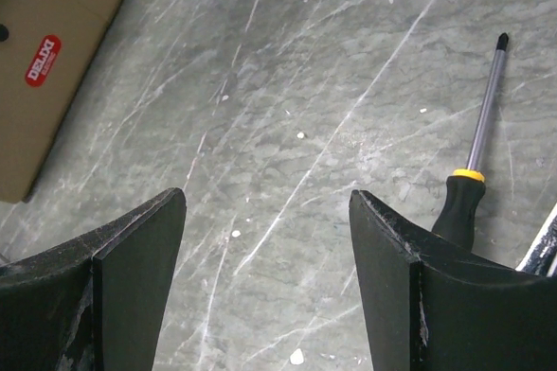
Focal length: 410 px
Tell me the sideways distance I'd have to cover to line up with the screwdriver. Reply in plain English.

Around 3.8 inches to the right.

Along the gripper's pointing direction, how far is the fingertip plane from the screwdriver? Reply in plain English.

1.1 inches along the approach axis.

